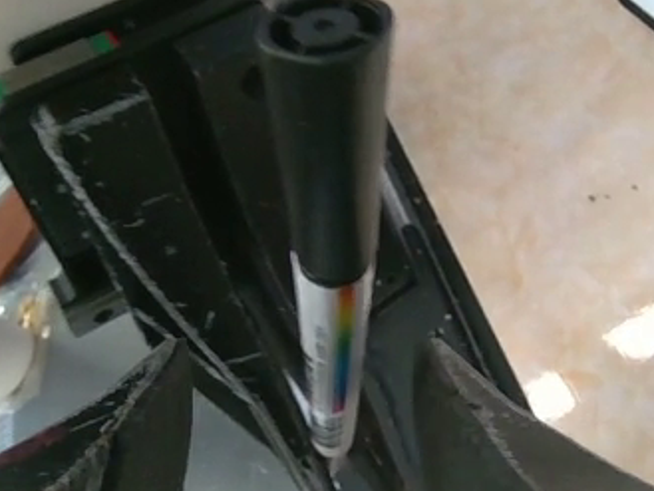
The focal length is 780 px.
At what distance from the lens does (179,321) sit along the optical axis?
0.171 m

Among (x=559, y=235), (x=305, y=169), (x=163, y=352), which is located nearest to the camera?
(x=305, y=169)

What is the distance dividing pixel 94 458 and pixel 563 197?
0.418 metres

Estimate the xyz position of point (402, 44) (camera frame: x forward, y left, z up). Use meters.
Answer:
(0.621, -0.060, 0.160)

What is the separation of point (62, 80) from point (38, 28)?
0.044 ft

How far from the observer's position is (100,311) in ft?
0.688

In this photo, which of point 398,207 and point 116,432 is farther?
point 398,207

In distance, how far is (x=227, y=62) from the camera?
0.490 feet

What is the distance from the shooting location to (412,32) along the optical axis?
62.1 centimetres

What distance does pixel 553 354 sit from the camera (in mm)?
431

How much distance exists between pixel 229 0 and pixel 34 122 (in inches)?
1.77

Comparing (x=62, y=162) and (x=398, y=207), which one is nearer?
(x=62, y=162)

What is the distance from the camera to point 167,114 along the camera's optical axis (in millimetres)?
161

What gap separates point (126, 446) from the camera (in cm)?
9.6

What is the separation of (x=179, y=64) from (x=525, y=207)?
364mm

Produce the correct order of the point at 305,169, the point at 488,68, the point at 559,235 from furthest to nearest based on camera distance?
the point at 488,68, the point at 559,235, the point at 305,169

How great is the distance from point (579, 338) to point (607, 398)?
0.037 metres

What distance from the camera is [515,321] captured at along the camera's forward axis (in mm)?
456

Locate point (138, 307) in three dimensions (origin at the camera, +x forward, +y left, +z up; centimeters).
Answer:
(17.3, 4.2, -1.4)

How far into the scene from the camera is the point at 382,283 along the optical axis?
521 millimetres

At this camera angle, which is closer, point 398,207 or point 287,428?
point 287,428

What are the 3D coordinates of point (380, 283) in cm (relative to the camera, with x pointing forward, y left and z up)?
(52.2, -3.6, -2.5)

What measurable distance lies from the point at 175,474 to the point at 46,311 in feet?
2.340
